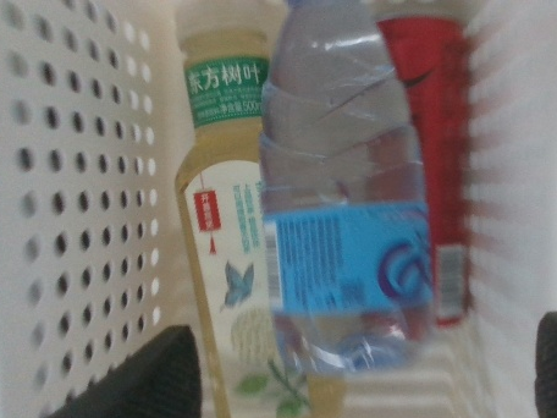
Question: 10 in forward along the gripper axis — would that still leave it short of the green label at pixel column 227, row 91?
Options: Yes | No
Answer: No

Question: How far left/right must the TCP travel to sit in line with the red can at pixel column 434, row 147?
Options: left: 1.2 in | right: 1.2 in
Answer: right: 1.2 in

Question: Are you pointing at the green label at pixel column 227, row 91 closely enough that the miss is under 1 in?
Options: No | Yes
Answer: No

Question: As viewed from the wrist camera, by how much is the red can at pixel column 434, row 147 above or below the gripper's line? Report lengths in inches.
Answer: Up: 0.6 in

Question: how far do the fingers have to go forward to get to the red can at pixel column 434, row 147
Options: 3.2 in | 5.5 in | 1.8 in
Answer: 5.5 in

